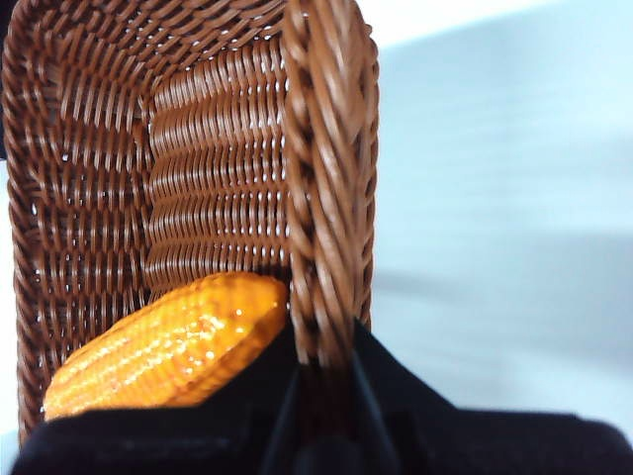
the surface at (202, 217) depth value (m)	0.219
direct distance the brown wicker basket at pixel (198, 177)–the orange-yellow corn at pixel (166, 349) (m)	0.103
which nearer the surface at (147, 141) vs the surface at (380, 114)	surface at (147, 141)
camera-to-surface at (112, 441) distance (m)	0.053
line length the surface at (582, 258) to the surface at (147, 141) (m)	0.248
nearest pick (the orange-yellow corn at pixel (166, 349), the brown wicker basket at pixel (198, 177))	orange-yellow corn
the surface at (582, 258) z-depth (m)	0.244
